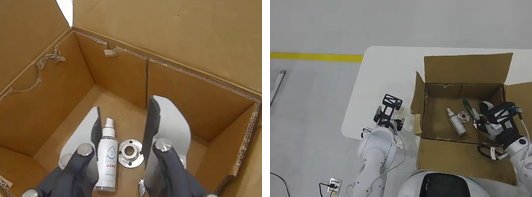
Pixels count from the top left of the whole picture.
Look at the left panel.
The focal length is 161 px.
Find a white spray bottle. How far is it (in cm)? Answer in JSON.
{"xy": [106, 157], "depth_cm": 28.2}
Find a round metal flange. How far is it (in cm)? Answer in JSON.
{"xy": [131, 153], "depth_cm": 30.9}
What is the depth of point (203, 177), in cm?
23.5
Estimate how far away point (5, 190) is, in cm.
16.2
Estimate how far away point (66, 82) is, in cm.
31.5
